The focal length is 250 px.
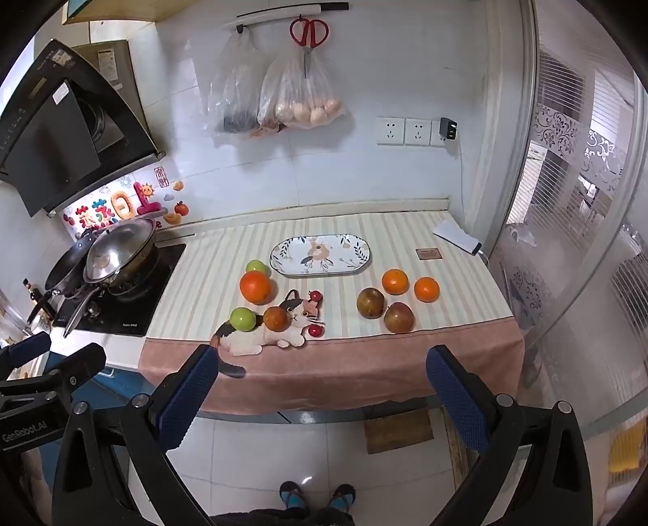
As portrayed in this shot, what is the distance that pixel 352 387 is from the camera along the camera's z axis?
49.7 centimetres

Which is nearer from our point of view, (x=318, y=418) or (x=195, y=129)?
(x=195, y=129)

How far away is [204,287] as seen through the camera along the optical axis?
67.2 cm

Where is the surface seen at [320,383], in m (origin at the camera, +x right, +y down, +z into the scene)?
(-0.005, 0.223, 0.483)

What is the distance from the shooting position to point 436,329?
1.688 ft

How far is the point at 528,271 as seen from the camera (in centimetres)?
57.2

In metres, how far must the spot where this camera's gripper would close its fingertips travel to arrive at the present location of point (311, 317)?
0.447

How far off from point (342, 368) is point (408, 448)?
835 millimetres

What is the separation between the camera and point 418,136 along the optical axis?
65.0cm

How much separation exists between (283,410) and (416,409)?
0.653 metres

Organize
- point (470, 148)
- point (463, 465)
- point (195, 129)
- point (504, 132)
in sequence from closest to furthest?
point (504, 132), point (195, 129), point (470, 148), point (463, 465)

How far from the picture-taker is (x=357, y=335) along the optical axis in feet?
1.729

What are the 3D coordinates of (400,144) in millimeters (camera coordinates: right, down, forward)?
(241, -403, 674)

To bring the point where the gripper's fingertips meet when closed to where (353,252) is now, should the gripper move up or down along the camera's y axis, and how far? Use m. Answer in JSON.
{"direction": "up", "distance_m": 0.100}

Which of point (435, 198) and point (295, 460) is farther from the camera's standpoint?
point (295, 460)

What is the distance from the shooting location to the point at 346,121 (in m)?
0.625

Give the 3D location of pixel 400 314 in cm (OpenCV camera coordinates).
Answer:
(15.9, 8.2, 49.2)

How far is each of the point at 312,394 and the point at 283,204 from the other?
1.997 feet

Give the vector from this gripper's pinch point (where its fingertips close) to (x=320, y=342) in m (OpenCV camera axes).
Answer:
(-0.005, 0.108, 0.395)

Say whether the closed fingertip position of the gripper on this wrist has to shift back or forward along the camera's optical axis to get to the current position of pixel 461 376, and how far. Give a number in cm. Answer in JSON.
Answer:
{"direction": "back", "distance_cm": 4.7}

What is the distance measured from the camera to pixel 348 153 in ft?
2.305

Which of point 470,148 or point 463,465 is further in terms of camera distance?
point 463,465

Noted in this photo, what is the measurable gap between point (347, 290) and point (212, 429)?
42.55 inches

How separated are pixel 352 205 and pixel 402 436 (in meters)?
0.919

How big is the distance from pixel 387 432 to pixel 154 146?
1294mm

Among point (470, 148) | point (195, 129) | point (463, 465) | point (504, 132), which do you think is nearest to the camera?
point (504, 132)

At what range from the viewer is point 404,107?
58.4cm
